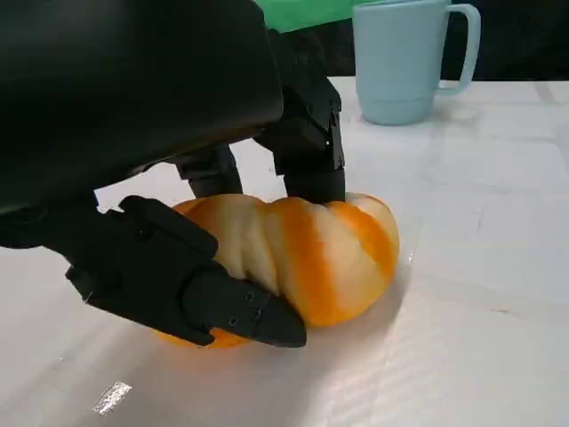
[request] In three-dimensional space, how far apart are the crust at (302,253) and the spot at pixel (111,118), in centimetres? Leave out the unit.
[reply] 7.8
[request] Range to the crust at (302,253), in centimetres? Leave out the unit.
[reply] 12.2
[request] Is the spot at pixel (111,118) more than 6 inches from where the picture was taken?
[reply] No
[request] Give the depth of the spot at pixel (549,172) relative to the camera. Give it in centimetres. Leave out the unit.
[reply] 22.9
